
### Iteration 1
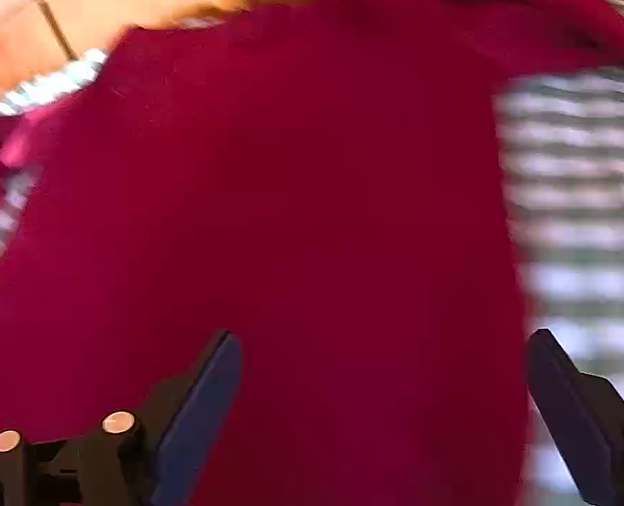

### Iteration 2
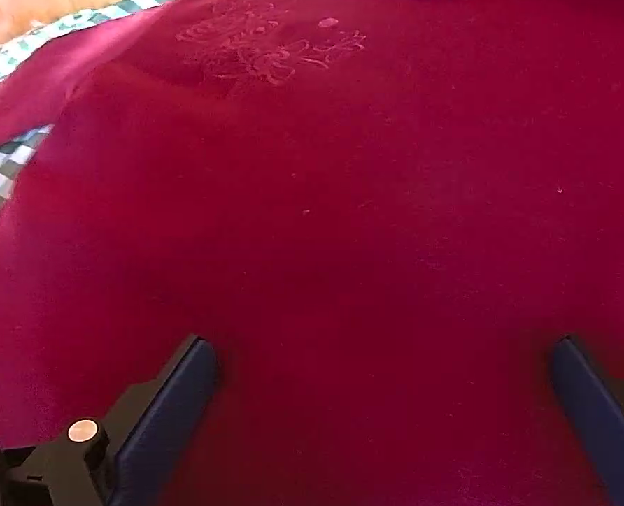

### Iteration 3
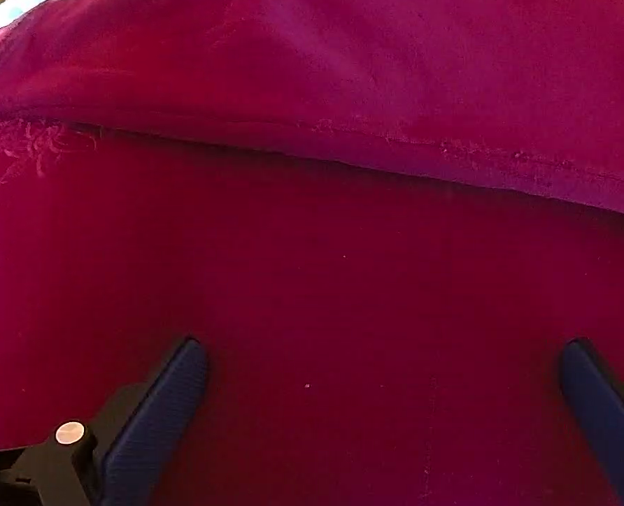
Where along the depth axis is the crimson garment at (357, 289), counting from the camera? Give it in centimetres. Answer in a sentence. The distance from the camera to the crimson garment at (357, 289) is 11.7 cm.
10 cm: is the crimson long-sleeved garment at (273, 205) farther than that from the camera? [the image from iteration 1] yes
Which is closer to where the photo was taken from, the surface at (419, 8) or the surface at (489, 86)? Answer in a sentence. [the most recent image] Of the surface at (419, 8) and the surface at (489, 86), the lower depth value goes to the surface at (489, 86).
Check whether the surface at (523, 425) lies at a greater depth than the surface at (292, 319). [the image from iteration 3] no
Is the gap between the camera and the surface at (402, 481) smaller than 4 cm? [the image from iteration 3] no
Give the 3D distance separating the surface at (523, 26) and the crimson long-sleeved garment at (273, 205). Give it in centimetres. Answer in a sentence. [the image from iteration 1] The distance from the surface at (523, 26) to the crimson long-sleeved garment at (273, 205) is 25.2 cm.
